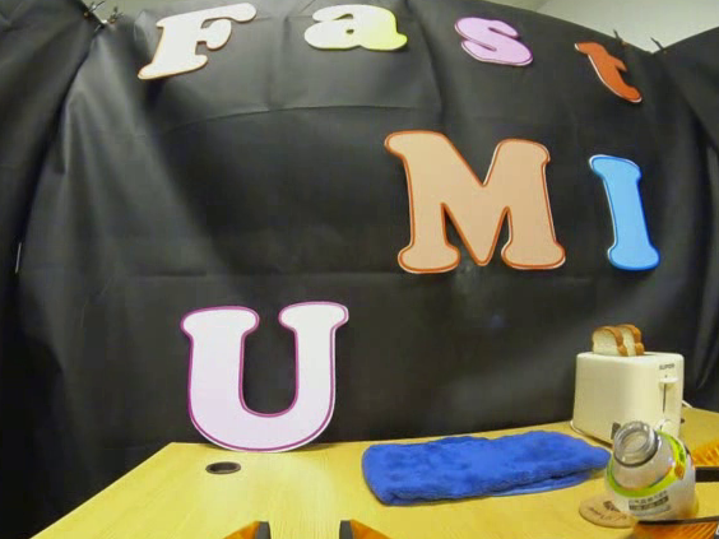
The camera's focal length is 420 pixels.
**Question:** depth of the coaster seen at column 599, row 510
**Answer:** It's roughly 29.1cm from the lens.

**Question:** Where along the depth axis is the point at column 524, row 150, counting from the camera?
**Answer:** Roughly 81.3cm from the viewpoint.

**Question:** How far from the camera would you say the point at column 399, row 207 is?
**Answer:** 76.2cm.

**Question:** what depth is the point at column 529, row 176 at
**Answer:** The depth is 79.7cm.

**Question:** The point at column 214, row 219 is how far from the camera?
**Answer:** Estimated at 71.6cm.

**Question:** Distance of the point at column 502, row 334 from camera < 50cm?
**Answer:** Nope

**Question:** Depth estimate for the point at column 77, row 334, please.
**Answer:** Its depth is about 54.8cm.

**Question:** How far is the point at column 501, row 528 from me, looking through this camera?
**Answer:** I'd estimate 29.6cm.

